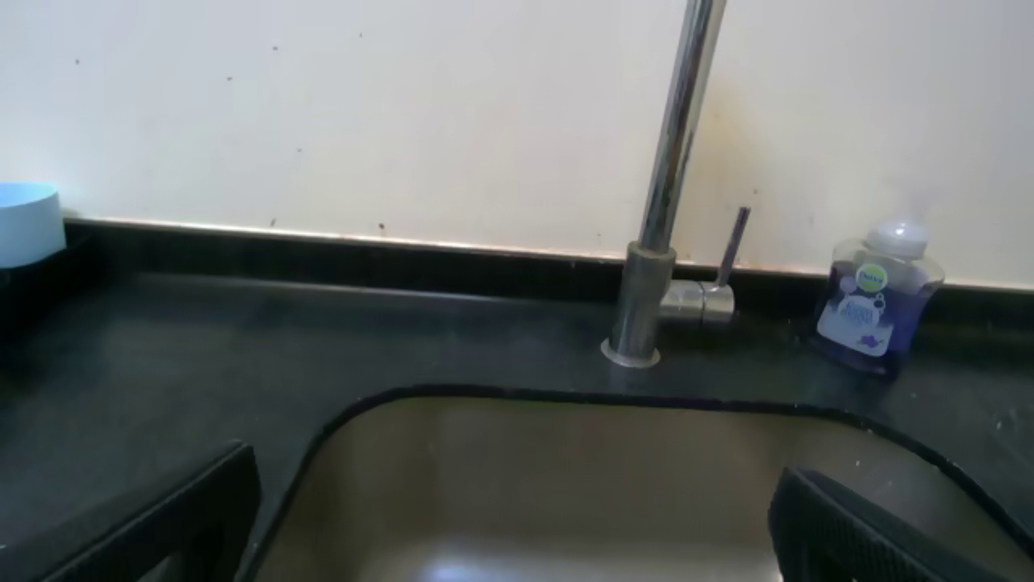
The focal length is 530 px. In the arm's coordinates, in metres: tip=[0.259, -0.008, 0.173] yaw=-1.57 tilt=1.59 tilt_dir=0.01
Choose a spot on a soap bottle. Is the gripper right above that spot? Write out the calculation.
Soap bottle: pixel (876, 295)
Where the gripper would land: below the image
Error right in the image ≈ 0.291 m
Error up in the image ≈ 0.317 m
Image right, in the arm's axes = (cos(yaw), sin(yaw)) = (cos(-1.57), sin(-1.57)) = (0.001, -1.000)
Image up, in the arm's axes = (-sin(yaw), cos(yaw)) = (1.000, 0.001)
Move = error right × image right + error up × image up = 0.291 × (0.001, -1.000) + 0.317 × (1.000, 0.001) = (0.317, -0.291) m
Target = tip + move = (0.259, -0.008) + (0.317, -0.291) = (0.576, -0.299) m
Length of the move = √(0.317² + (-0.291)²) = 0.430 m
Lined up (within 0.02 m)? 0.430 ≥ 0.02, so no
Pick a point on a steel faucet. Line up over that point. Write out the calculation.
Steel faucet: pixel (666, 194)
Where the gripper would land: below the image
Error right in the image ≈ 0.099 m
Error up in the image ≈ 0.292 m
Image right, in the arm's axes = (cos(yaw), sin(yaw)) = (cos(-1.57), sin(-1.57)) = (0.001, -1.000)
Image up, in the arm's axes = (-sin(yaw), cos(yaw)) = (1.000, 0.001)
Move = error right × image right + error up × image up = 0.099 × (0.001, -1.000) + 0.292 × (1.000, 0.001) = (0.292, -0.099) m
Target = tip + move = (0.259, -0.008) + (0.292, -0.099) = (0.551, -0.107) m
Length of the move = √(0.292² + (-0.099)²) = 0.308 m
Already lined up (within 0.02 m)? 0.308 ≥ 0.02, so no
